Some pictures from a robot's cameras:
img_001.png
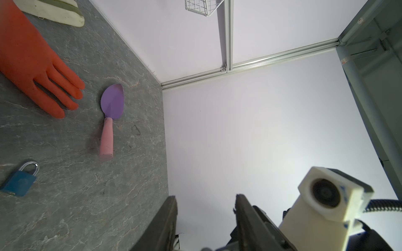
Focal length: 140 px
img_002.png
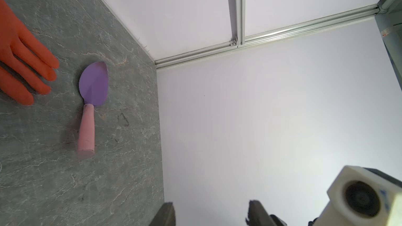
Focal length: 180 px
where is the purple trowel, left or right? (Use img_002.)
left
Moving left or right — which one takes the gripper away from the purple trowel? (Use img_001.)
right
